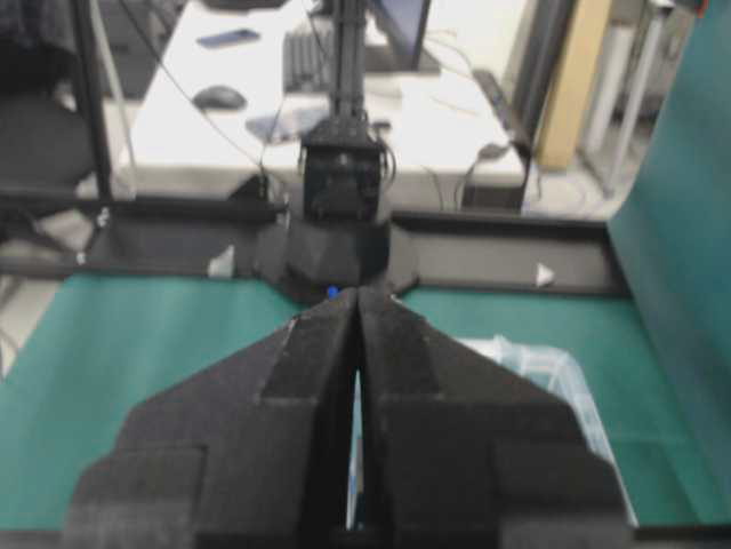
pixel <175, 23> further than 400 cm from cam no
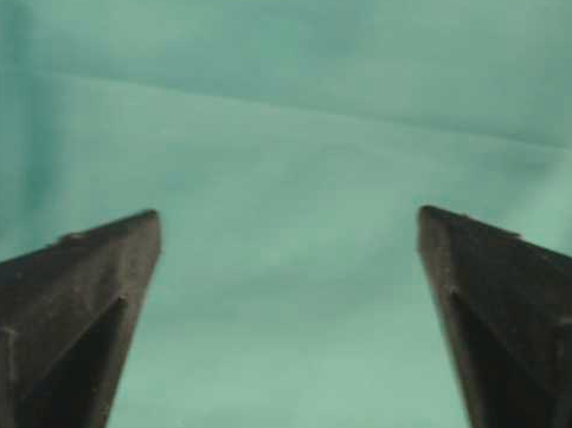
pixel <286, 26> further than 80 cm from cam no
